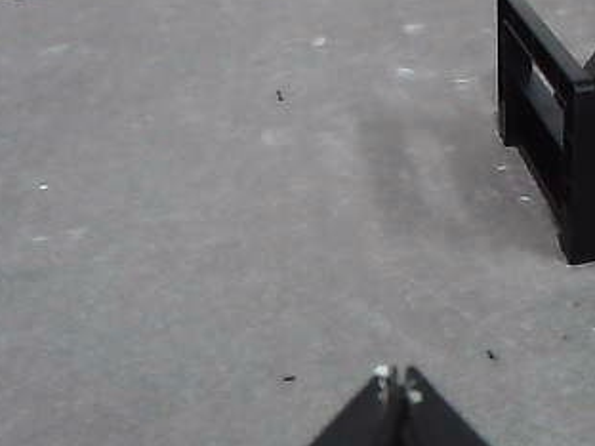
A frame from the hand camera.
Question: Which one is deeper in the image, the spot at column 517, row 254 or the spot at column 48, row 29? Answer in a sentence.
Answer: The more distant is the spot at column 48, row 29.

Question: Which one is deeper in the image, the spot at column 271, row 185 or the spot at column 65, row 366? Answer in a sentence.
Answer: The more distant is the spot at column 271, row 185.

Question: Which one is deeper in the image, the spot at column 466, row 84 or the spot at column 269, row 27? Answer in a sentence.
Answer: The more distant is the spot at column 269, row 27.

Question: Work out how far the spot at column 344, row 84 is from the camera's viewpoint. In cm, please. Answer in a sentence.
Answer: The depth is 51.6 centimetres.

